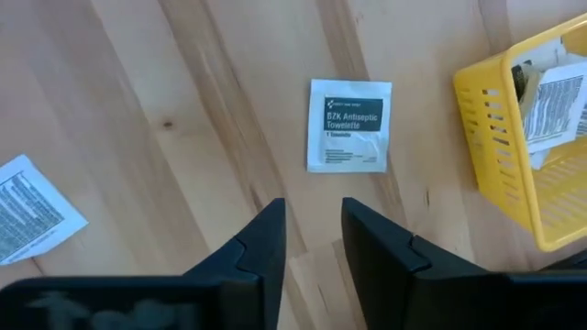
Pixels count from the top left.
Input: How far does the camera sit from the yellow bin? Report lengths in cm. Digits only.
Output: 14.9
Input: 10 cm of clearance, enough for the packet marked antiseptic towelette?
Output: Yes.
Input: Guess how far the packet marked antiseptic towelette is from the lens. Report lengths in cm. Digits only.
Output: 18.5
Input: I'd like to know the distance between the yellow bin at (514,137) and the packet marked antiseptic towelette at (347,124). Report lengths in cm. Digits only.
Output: 8.6
